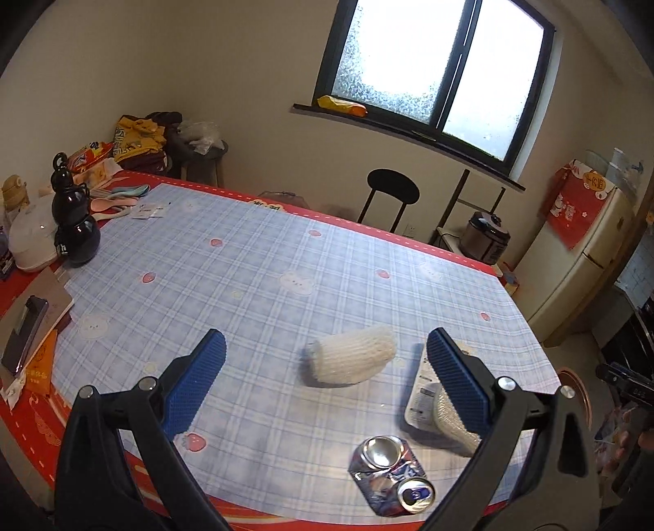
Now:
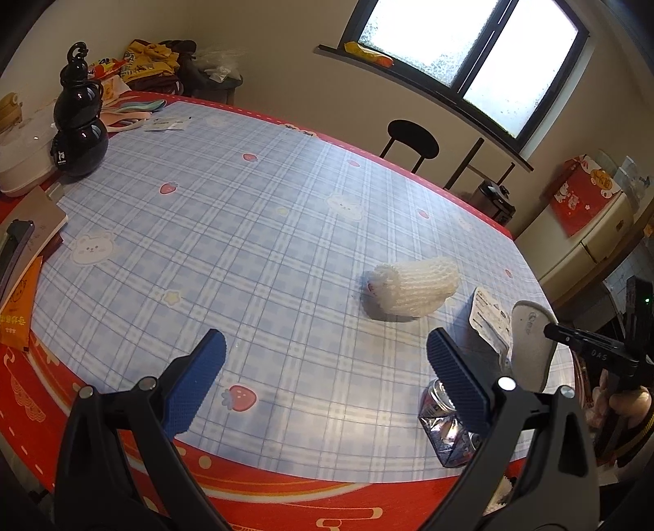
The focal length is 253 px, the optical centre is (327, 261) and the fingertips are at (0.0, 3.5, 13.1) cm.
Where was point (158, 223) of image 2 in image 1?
[140, 309]
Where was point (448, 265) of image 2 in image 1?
[383, 334]
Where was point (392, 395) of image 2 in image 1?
[321, 450]
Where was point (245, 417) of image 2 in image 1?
[197, 456]
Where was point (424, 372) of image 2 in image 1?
[358, 431]
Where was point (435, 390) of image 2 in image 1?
[365, 448]
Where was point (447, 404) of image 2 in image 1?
[375, 461]
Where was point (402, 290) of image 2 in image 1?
[326, 364]
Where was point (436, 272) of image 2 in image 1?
[366, 343]
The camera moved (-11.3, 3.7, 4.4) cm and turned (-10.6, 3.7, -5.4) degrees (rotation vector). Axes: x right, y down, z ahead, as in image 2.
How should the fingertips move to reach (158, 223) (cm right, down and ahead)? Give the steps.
Match in image 1: (140, 309)
Lens distortion: too large to triangulate
Estimated depth ≈ 26.1 cm
Right of the camera ≈ -21.1 cm
Down from the camera ≈ -4.8 cm
From the fingertips = (right, down, depth) - fingertips = (-21.1, -4.8, 26.1) - (0.0, 3.5, 13.1) = (-21.1, -8.3, 13.0) cm
Would closing now pinch that exact spot? no
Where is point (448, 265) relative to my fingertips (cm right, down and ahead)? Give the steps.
Match in image 1: (383, 334)
Lens distortion: too large to triangulate
Estimated depth ≈ 31.3 cm
Right of the camera ≈ 16.4 cm
Down from the camera ≈ 0.5 cm
From the fingertips = (right, down, depth) - fingertips = (16.4, 0.5, 31.3) - (0.0, 3.5, 13.1) = (16.4, -3.0, 18.2) cm
Would closing now pinch that exact spot? no
